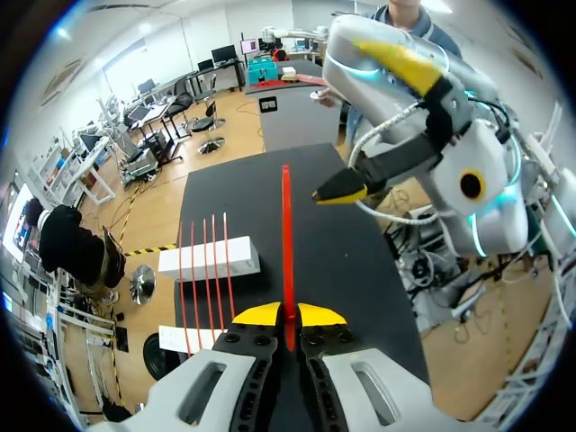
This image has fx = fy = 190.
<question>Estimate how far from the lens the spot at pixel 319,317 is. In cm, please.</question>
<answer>8.4 centimeters.</answer>
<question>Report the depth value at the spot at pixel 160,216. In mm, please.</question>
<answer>1664 millimeters.</answer>
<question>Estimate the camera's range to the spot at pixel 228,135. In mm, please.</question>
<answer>2379 millimeters.</answer>
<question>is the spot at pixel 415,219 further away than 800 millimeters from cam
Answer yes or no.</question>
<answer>Yes.</answer>
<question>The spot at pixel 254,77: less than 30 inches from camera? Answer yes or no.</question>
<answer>No.</answer>
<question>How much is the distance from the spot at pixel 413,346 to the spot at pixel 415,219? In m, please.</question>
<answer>0.912 meters.</answer>
